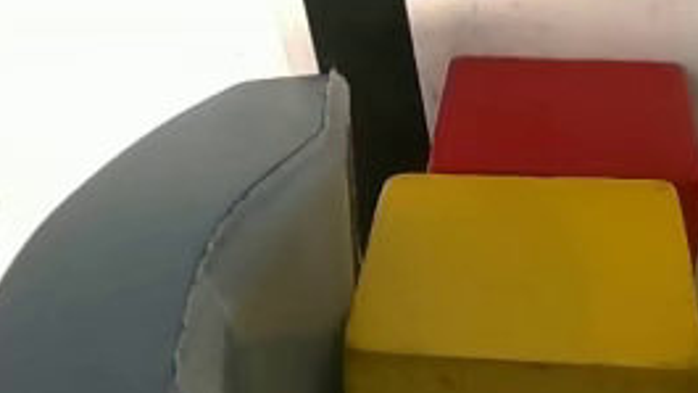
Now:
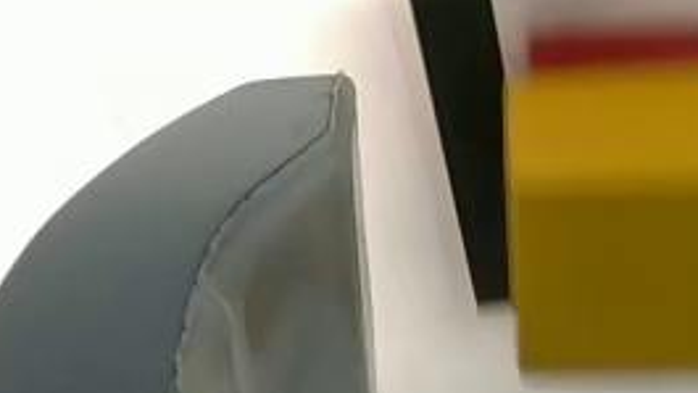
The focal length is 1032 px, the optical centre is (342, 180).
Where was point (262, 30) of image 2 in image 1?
[125, 31]
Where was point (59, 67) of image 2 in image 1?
out of view
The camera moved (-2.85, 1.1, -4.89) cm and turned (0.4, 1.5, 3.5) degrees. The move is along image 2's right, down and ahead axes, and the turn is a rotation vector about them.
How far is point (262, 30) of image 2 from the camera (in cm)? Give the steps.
Match in image 1: (125, 31)
Lens distortion: small
Without the rotation = (125, 31) rotated by (-0.4, -1.5, -3.5) degrees = (88, 52)
Shift in x = 88 - 262 = -174 px
Pixels from centre = 88 - 342 = -254 px
Depth = (focal length * move right - pixels from centre * move ahead) / shift = (1032 * (-2.85) - (-254) * (-4.89)) / (-174) = (-2941.2 - 1242.06) / (-174) = -4183.26 / (-174) = 24.0 cm
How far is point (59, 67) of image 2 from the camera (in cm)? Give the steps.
Match in image 1: out of view, so can't triangulate
Depth: about 25.2 cm
